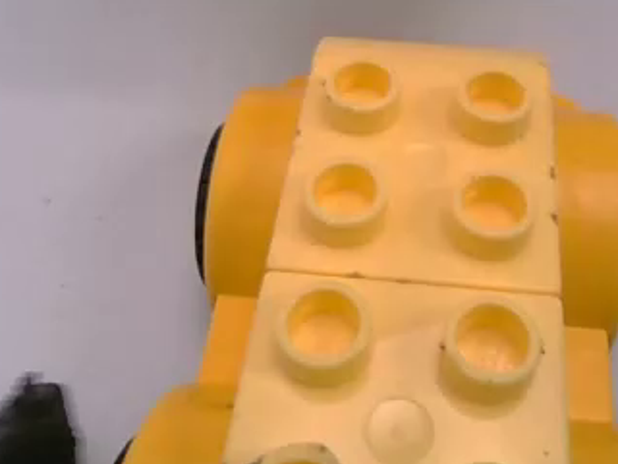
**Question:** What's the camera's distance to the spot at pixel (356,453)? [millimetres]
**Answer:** 71 millimeters.

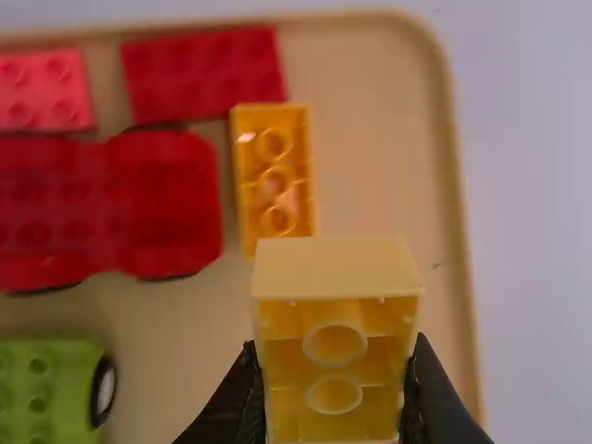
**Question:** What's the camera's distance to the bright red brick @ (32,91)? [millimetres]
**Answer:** 152 millimeters.

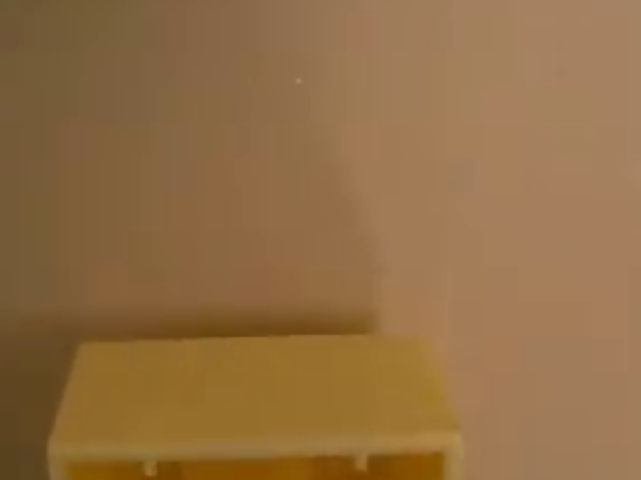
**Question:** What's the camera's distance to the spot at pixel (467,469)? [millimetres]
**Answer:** 98 millimeters.

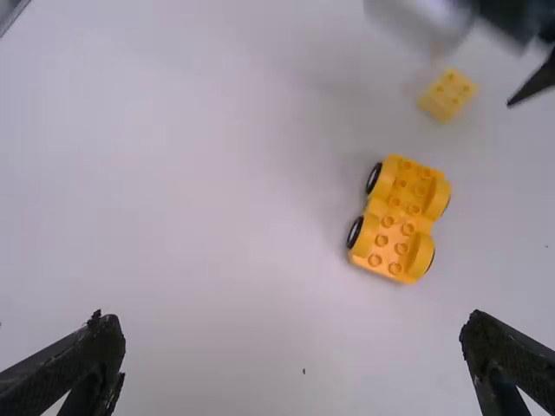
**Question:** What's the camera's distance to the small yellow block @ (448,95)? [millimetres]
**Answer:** 285 millimeters.

